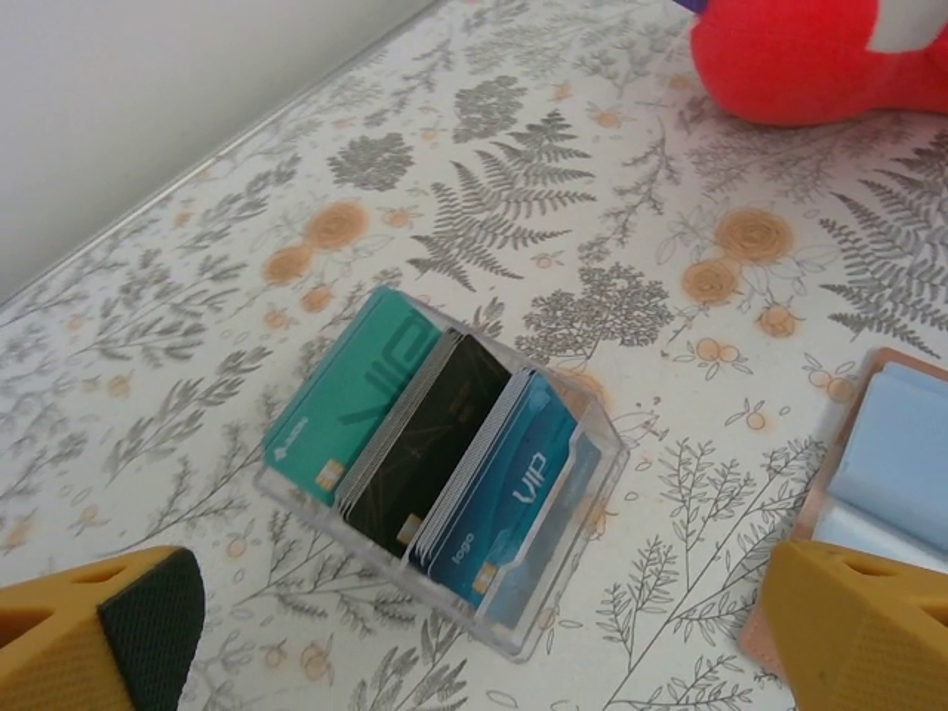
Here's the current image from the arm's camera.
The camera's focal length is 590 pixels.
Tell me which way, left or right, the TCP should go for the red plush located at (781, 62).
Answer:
right
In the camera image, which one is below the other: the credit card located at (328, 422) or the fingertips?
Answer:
the fingertips
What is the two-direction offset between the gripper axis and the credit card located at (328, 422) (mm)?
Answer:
left by 59 millimetres, down by 53 millimetres
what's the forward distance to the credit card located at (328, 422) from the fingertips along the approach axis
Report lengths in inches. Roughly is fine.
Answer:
around 5 inches
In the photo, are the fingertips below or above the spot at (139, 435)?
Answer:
below
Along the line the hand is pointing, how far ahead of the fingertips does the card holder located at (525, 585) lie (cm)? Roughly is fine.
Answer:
around 11 centimetres
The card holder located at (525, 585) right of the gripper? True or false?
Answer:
true
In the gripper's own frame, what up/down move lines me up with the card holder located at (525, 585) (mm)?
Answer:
down by 121 millimetres
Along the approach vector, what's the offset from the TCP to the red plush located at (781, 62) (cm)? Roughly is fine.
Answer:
around 27 centimetres
